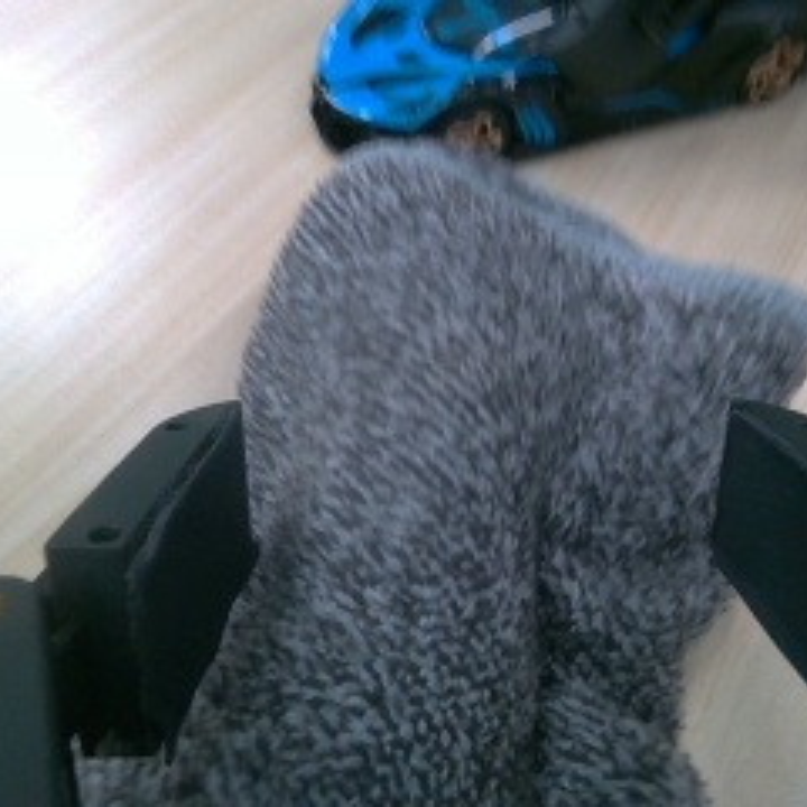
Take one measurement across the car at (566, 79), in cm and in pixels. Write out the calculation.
Real size ≈ 13.4 cm
Opposite edges: (317, 79), (798, 79)
Size in pixels = 798 - 317 = 481 px
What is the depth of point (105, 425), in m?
0.154
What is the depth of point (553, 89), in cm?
18.1
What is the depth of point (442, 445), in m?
0.099
